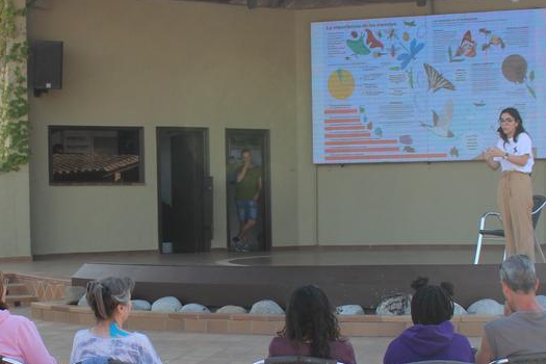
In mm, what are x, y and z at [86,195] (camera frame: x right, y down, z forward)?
(-2616, 175, 14025)

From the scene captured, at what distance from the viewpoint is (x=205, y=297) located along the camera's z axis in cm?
893

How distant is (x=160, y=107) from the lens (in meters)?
14.4

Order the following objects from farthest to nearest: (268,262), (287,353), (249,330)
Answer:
(268,262) → (249,330) → (287,353)

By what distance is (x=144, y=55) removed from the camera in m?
14.3

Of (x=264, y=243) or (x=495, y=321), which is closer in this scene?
(x=495, y=321)

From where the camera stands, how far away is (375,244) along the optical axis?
1518cm

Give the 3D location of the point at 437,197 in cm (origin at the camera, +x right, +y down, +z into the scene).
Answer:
(236, 23, 1505)

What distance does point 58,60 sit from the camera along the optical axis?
13391mm

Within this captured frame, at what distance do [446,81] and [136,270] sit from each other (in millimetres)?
6581

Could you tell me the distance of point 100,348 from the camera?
458 centimetres

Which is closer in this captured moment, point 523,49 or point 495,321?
point 495,321

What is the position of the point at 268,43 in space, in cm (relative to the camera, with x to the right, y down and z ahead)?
(-8, -206, 1524)

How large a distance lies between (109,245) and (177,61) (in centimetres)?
282

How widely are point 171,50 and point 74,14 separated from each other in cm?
151

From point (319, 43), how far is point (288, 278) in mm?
6444

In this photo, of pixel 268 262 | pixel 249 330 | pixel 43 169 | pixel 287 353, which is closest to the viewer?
pixel 287 353

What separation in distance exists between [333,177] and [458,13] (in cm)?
288

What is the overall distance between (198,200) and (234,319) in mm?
6532

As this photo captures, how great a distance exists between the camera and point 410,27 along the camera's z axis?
14.4 metres

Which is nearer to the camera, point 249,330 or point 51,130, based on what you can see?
point 249,330

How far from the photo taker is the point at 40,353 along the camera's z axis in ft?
15.5

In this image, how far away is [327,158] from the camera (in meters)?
14.8
